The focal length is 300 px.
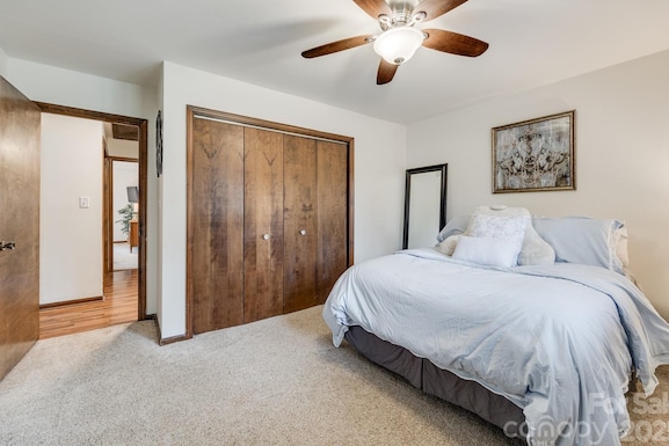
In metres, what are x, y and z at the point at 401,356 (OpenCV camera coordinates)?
(0.43, 0.85, 1.91)

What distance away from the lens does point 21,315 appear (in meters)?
2.26

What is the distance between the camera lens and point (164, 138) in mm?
2469

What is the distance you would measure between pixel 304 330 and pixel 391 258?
3.70 ft

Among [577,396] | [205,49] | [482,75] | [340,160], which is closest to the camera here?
[577,396]

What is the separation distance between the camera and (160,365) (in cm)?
218

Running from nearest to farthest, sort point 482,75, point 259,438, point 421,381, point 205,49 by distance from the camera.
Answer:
point 259,438 → point 421,381 → point 205,49 → point 482,75

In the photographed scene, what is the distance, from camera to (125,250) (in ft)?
24.9

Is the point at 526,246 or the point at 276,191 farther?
the point at 276,191

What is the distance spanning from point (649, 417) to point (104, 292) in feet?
17.7

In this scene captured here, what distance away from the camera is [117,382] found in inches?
77.4

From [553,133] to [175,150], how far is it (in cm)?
348

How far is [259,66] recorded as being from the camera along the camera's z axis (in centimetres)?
252

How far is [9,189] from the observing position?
2.01 m

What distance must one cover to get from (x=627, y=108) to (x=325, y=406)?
3245mm

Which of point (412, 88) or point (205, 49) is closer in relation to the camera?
point (205, 49)

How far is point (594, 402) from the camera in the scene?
1.13 metres

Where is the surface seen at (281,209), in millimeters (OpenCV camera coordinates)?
(-570, -154, 3157)

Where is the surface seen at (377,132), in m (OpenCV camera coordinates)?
(0.58, -1.23, 3.95)

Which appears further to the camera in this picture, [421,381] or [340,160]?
[340,160]

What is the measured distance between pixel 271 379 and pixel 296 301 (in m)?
1.31

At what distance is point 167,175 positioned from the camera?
8.17ft

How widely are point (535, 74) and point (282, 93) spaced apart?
2.43 meters
